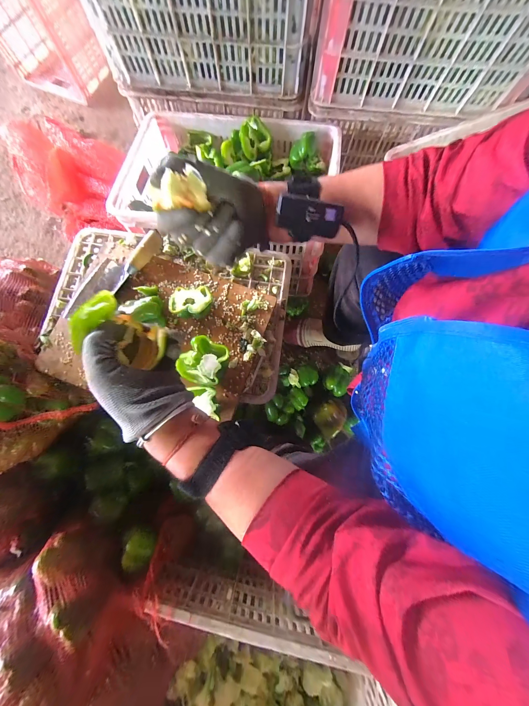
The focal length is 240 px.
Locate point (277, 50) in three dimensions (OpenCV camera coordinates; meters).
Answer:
(0.030, -0.678, 0.530)

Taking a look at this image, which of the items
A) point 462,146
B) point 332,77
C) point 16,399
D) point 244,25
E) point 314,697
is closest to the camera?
point 462,146

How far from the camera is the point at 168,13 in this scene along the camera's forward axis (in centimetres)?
49.8

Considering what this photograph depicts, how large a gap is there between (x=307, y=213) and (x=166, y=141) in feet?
2.296

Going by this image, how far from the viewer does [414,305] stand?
8.81 inches

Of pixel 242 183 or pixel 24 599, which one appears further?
pixel 24 599

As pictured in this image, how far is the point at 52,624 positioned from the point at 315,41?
1.208 meters

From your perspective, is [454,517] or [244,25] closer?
[454,517]

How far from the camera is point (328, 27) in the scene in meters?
0.498

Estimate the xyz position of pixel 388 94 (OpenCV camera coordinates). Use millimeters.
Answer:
(302, -628, 575)

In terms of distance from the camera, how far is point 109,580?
1.296 feet

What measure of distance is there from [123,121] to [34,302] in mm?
905

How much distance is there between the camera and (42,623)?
14.16 inches

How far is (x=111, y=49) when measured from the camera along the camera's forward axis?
0.556m

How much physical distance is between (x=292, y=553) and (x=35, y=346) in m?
0.588

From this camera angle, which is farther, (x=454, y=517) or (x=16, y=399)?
(x=16, y=399)

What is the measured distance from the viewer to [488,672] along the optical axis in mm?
106

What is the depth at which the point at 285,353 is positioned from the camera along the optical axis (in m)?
0.752

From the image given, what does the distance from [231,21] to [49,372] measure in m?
0.816

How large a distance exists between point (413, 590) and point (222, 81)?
0.955 meters

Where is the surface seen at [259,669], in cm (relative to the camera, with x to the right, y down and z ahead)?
(-0.9, 58.2, 43.5)

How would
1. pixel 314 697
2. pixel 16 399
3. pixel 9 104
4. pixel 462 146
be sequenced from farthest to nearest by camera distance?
pixel 9 104 > pixel 314 697 > pixel 16 399 > pixel 462 146

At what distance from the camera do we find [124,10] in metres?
0.499
